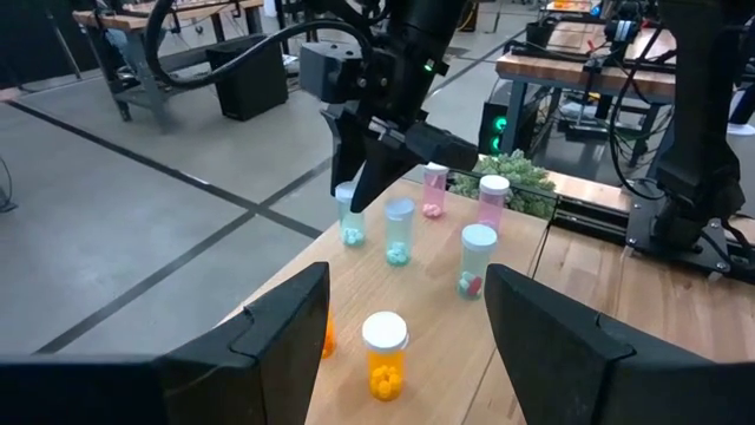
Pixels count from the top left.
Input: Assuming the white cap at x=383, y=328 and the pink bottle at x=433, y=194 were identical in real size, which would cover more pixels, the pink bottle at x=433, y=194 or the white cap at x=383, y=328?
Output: the white cap
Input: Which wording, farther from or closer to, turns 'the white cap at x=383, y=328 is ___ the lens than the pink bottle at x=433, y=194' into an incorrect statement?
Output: farther from
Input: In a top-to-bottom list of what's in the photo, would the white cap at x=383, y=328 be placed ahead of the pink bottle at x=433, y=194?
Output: no
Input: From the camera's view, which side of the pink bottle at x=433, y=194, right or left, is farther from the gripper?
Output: right
